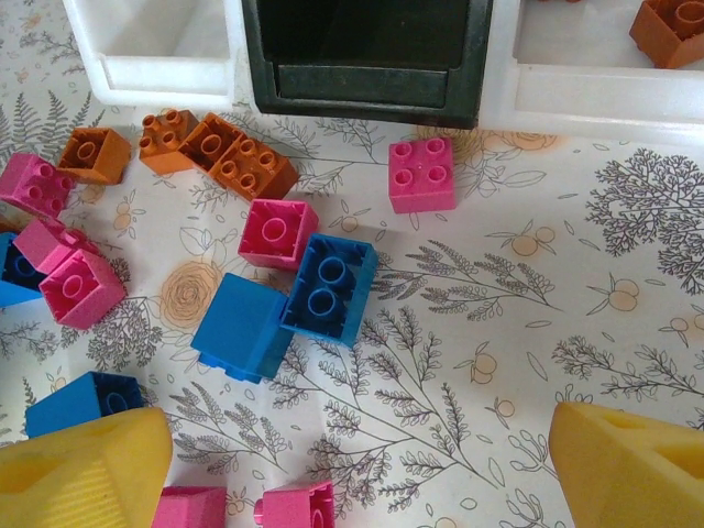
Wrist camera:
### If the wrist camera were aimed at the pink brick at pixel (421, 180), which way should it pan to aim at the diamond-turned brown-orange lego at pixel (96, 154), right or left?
Left.

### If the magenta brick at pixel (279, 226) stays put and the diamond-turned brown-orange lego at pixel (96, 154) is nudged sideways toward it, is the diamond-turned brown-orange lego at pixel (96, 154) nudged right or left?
Right.

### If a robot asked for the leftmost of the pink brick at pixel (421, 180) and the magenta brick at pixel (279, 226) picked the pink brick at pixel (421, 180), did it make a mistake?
Yes.

